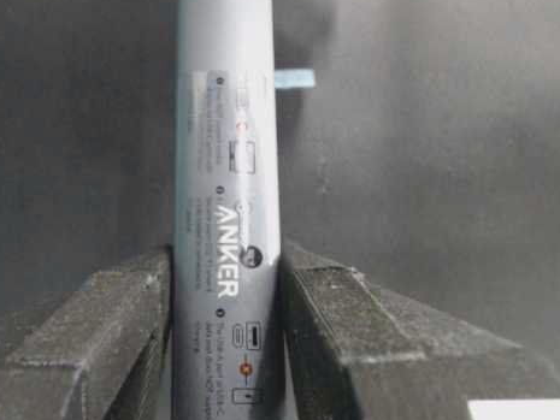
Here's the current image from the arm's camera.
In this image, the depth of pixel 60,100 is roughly 9 in.
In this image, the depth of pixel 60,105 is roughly 9 in.
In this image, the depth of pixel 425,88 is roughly 9 in.
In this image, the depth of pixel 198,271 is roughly 6 in.
